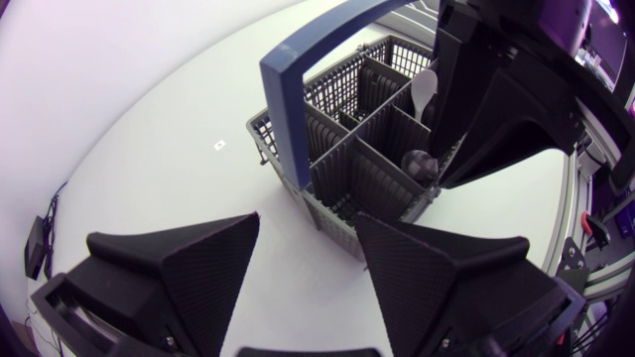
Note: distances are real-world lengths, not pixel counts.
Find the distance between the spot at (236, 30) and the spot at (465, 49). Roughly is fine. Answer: 68 centimeters.
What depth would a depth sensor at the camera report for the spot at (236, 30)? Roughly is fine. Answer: 59 centimeters.
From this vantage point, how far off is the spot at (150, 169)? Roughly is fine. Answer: 34 centimeters.
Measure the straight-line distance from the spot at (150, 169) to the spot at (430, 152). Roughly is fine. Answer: 42 centimeters.
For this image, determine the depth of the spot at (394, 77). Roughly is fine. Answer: 22 centimeters.
